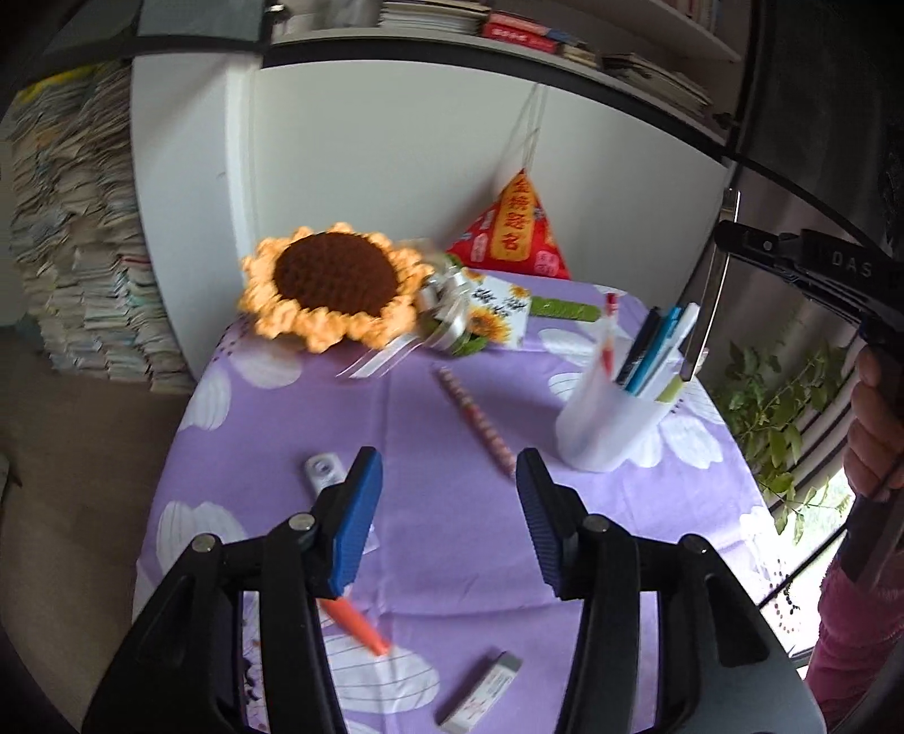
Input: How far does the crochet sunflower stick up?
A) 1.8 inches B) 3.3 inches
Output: B
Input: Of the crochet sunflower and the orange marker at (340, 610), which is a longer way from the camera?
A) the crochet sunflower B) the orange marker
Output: A
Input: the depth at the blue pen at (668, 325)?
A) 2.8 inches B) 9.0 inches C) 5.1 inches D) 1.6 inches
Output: B
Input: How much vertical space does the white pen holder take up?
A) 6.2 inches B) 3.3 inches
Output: B
